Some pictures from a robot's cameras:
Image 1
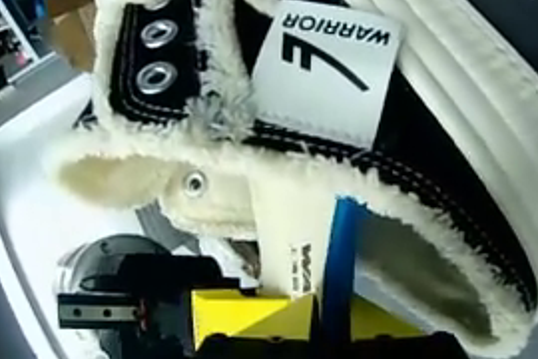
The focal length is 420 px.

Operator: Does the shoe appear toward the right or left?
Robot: Right.
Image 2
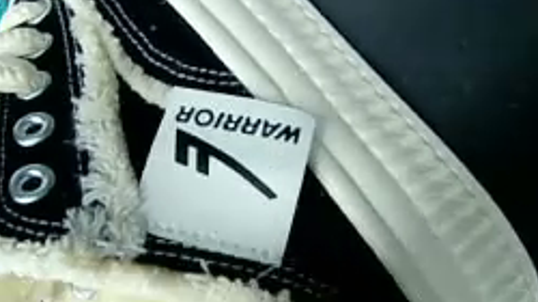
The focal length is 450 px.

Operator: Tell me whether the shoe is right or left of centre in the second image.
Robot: Right.
